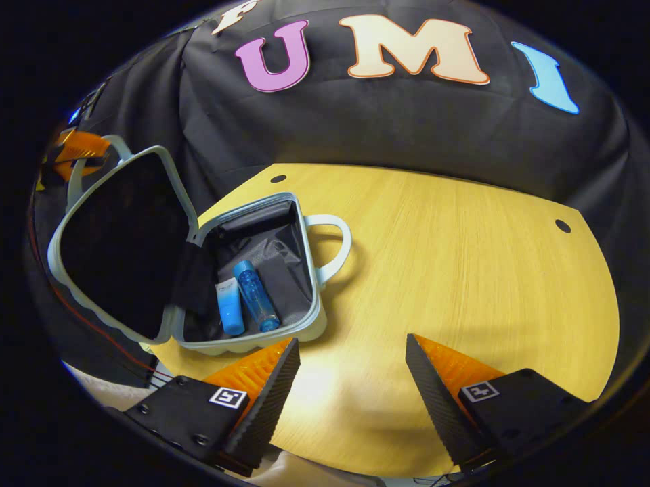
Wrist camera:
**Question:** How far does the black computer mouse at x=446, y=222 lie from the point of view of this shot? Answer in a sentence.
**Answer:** I can't spot any black computer mouse.

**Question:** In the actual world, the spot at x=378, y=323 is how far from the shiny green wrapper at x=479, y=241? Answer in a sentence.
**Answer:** There isn't a shiny green wrapper in this view.

**Question:** How far into the scene is the blue bottle at x=255, y=294, counting from the camera? Tell me briefly.
**Answer:** Looks like 310 millimeters.

**Question:** Locate a small blue tube and estimate the distance from the camera (mm).
**Answer:** x=229, y=308, 304 millimeters

**Question:** Say the depth of the yellow wooden table at x=458, y=270. Tell me briefly.
**Answer:** Depth: 313 millimeters.

